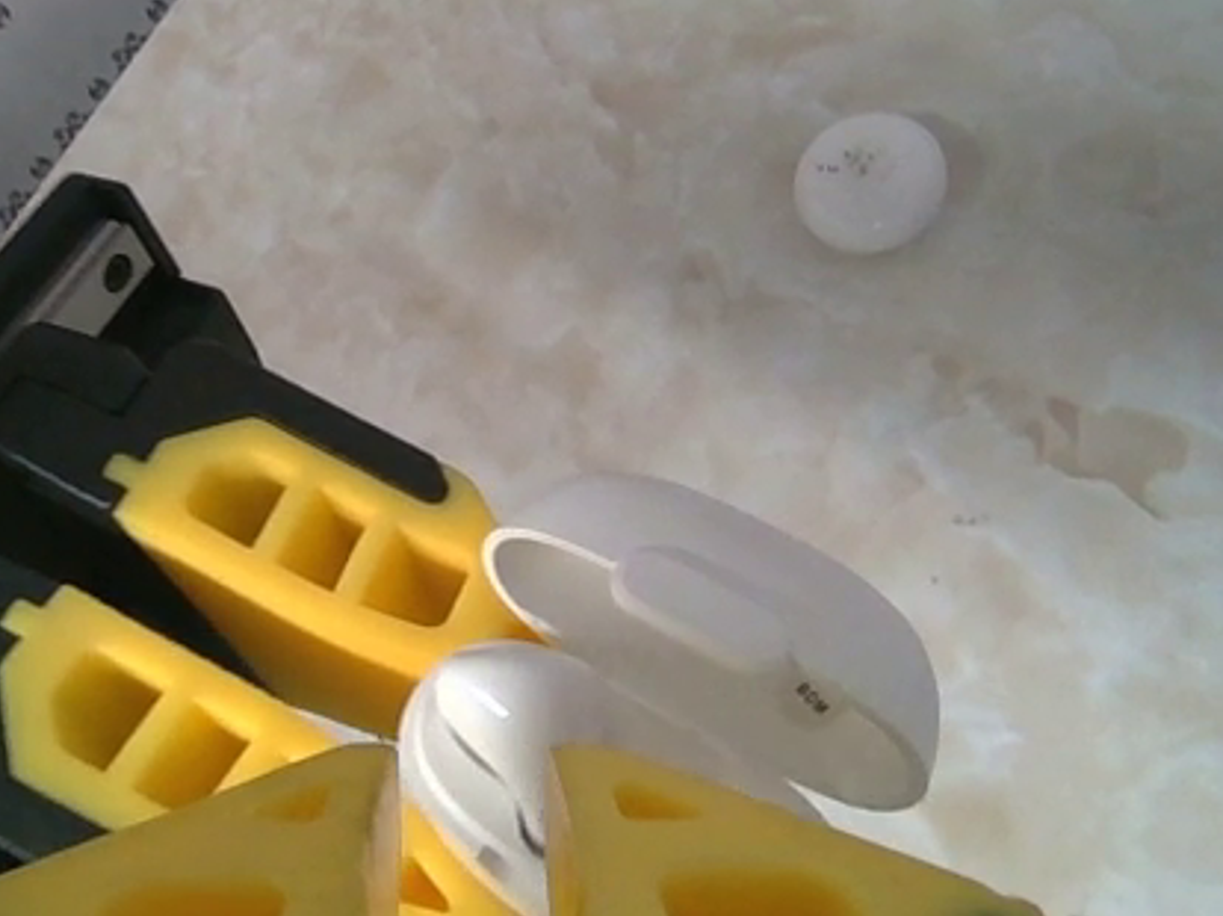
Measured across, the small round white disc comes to 4.8 cm.
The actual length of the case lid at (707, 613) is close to 4.1 cm.
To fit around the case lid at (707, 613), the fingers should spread 2.1 cm.
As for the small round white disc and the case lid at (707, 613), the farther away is the small round white disc.
